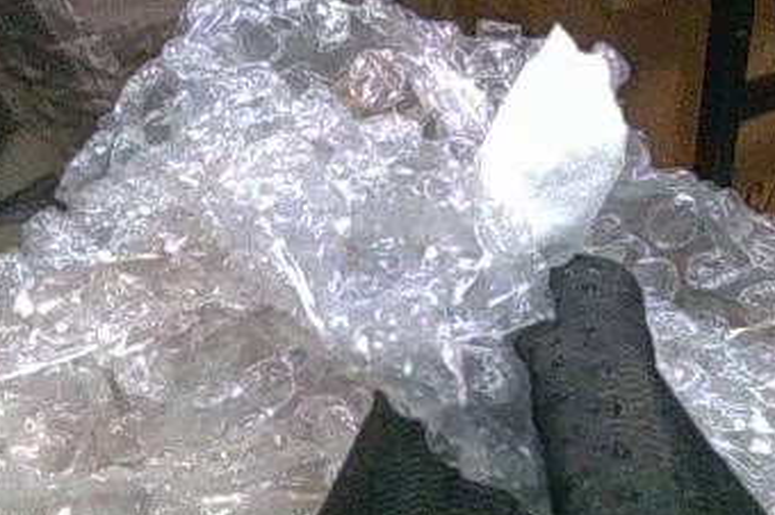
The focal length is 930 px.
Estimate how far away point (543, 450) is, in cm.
6.9
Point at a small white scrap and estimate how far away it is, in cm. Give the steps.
Location: (555, 137)
Edges: (496, 114), (616, 174)
Span in the image = √((616 − 496)² + (174 − 114)²) = 134 px
True span ≈ 1.3 cm
Distance = focal length × true span / span in the image = 930 × 1.3 / 134 = 9.0 cm
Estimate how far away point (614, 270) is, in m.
0.092
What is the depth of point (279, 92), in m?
0.096
